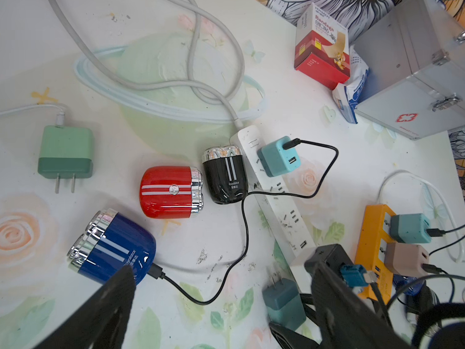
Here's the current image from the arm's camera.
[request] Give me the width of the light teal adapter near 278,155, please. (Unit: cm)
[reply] About 4.8 cm.
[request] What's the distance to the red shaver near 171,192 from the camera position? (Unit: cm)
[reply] About 22.8 cm.
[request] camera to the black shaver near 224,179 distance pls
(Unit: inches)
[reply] About 10.2 in.
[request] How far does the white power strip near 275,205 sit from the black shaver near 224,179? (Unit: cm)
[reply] About 8.4 cm.
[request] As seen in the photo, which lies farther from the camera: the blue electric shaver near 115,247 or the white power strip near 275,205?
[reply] The white power strip.
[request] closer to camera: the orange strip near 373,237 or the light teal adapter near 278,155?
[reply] The light teal adapter.
